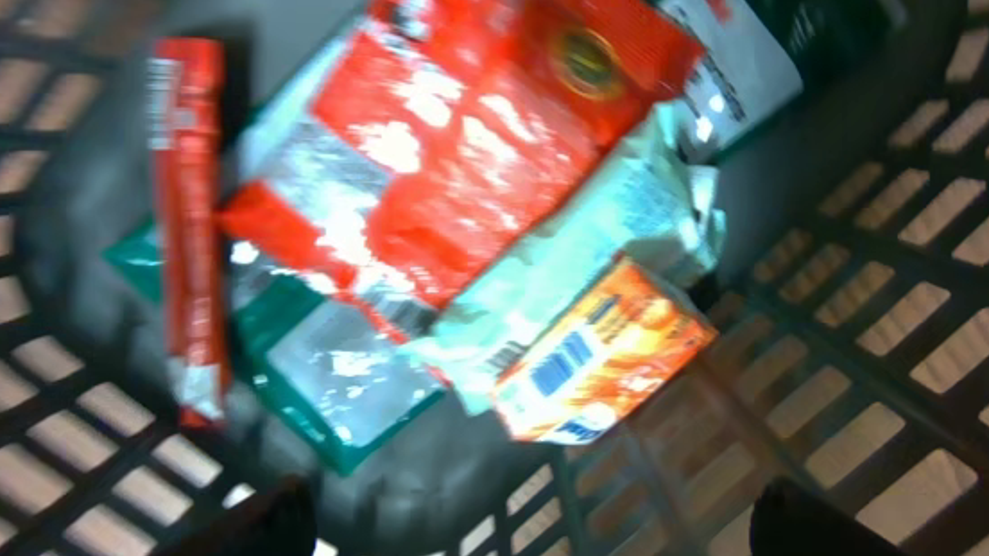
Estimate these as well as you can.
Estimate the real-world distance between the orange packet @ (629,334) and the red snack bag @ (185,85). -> about 7.3 in
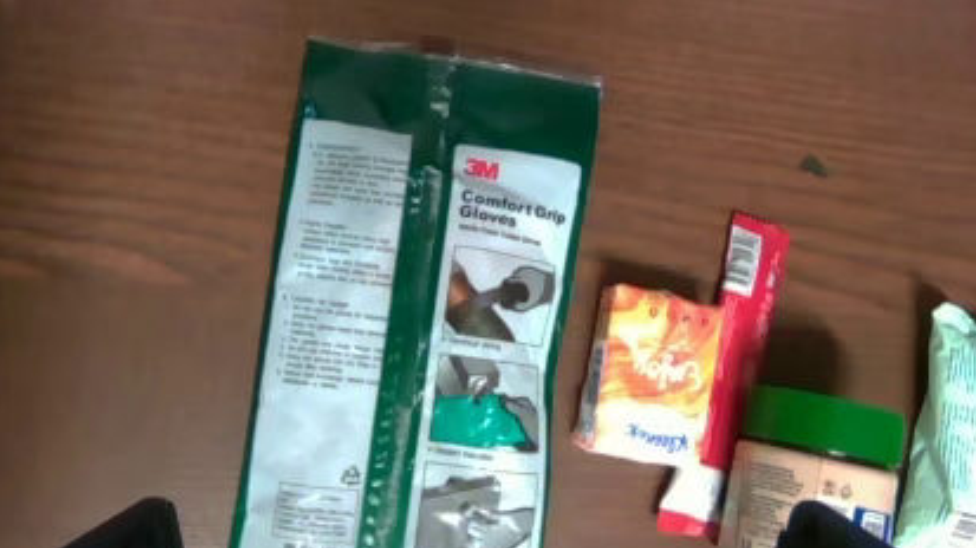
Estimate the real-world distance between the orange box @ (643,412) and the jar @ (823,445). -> about 2.9 in
